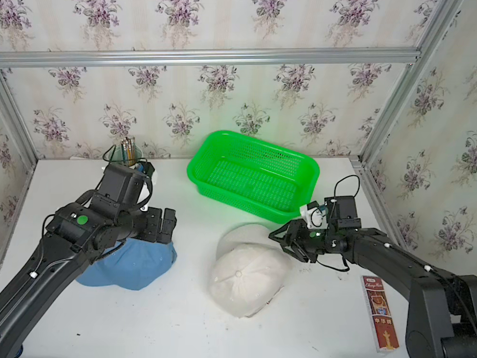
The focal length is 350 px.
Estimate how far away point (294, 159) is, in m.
1.12
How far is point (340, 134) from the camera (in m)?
1.21
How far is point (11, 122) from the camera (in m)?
1.09
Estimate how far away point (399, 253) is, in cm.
57.7
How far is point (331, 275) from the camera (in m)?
0.95
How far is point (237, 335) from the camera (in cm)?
84.8
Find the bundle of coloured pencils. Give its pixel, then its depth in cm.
(128, 145), 102.2 cm
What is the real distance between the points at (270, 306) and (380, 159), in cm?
69.9
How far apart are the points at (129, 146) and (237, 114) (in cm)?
37.5
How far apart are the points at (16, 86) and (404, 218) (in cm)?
126.4
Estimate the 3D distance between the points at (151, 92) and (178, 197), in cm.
33.9
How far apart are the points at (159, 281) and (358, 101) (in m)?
0.83
